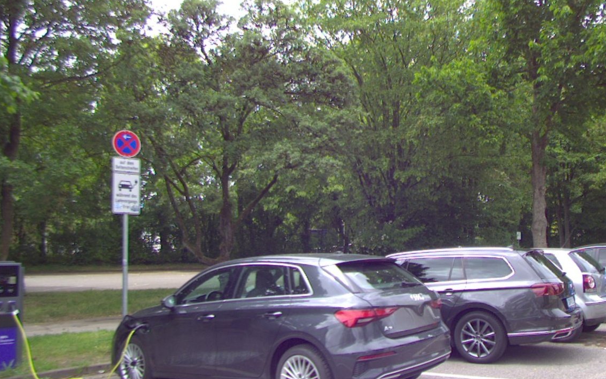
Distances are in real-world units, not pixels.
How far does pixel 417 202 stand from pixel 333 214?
14.0 metres

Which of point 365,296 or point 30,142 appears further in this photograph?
point 30,142

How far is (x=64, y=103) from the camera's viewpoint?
13404mm

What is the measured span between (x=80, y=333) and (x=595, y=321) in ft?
27.6

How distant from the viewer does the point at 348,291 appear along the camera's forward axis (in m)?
4.47

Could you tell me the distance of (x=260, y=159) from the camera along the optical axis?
45.9 feet

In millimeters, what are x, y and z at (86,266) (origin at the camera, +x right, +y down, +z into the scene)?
(-13422, 4653, 33897)

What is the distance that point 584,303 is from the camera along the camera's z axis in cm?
755

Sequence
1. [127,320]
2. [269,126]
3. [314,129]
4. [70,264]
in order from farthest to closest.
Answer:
1. [70,264]
2. [269,126]
3. [314,129]
4. [127,320]

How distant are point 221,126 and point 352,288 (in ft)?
42.8

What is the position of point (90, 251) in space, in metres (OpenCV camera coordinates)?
(-13.45, 3.83, 34.64)

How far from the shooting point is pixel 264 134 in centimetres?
1516

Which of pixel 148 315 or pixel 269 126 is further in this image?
pixel 269 126

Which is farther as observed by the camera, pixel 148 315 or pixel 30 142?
pixel 30 142

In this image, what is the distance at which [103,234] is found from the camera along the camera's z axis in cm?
3440

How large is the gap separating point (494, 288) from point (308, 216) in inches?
1033

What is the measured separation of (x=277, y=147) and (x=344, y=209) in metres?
18.6

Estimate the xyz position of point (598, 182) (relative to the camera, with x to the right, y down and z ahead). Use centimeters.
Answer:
(1305, -35, 2254)

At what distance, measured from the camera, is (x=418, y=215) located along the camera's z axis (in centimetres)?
2059

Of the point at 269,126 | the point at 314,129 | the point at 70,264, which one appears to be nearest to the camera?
the point at 314,129

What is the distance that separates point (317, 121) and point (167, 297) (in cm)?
956

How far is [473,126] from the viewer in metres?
15.9

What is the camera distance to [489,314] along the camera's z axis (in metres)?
6.46
